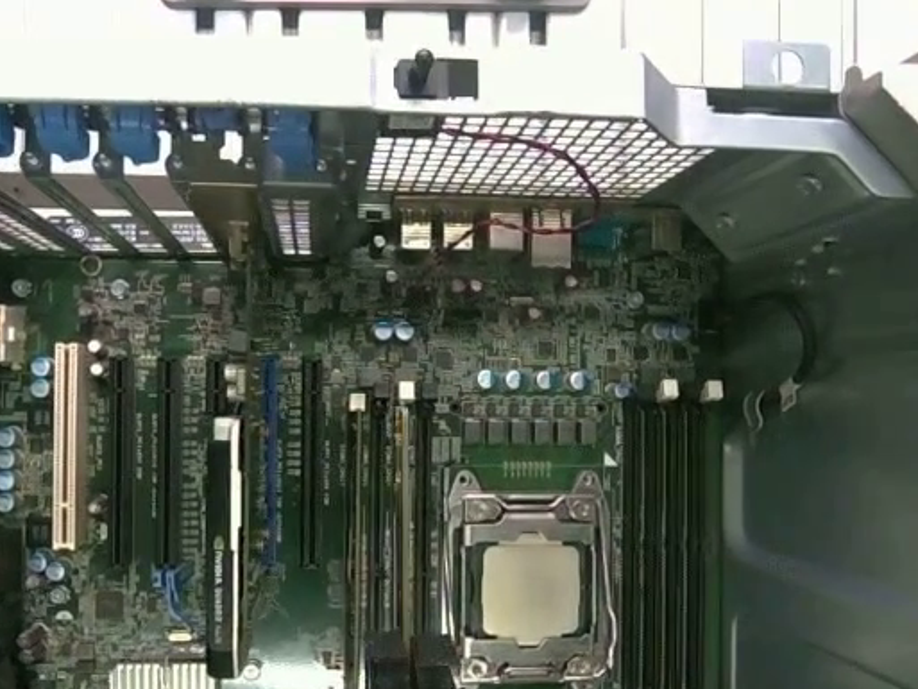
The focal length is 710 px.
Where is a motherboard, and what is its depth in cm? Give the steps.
Location: (267, 467)
Edges: (10, 530), (711, 469)
Apparent size = sqrt((711 - 10)**2 + (530 - 469)**2) = 704 px
Real size ~ 30.9 cm
Distance = focal length * real size / apparent size = 710 * 30.9 / 704 = 31.2 cm
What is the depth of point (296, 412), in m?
0.310
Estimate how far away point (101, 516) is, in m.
0.305
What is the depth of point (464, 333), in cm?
31.6
